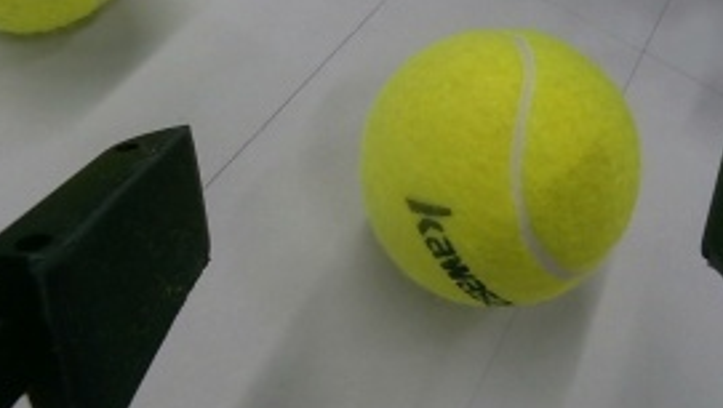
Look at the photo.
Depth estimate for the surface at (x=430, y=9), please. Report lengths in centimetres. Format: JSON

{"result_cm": 21}

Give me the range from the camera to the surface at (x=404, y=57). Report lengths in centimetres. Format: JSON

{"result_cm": 20}

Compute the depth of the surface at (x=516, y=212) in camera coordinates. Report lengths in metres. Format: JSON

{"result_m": 0.11}

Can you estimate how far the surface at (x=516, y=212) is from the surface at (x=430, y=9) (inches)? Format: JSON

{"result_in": 5}

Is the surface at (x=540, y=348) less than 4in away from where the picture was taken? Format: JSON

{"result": false}

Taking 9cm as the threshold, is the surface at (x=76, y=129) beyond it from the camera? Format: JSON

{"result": true}

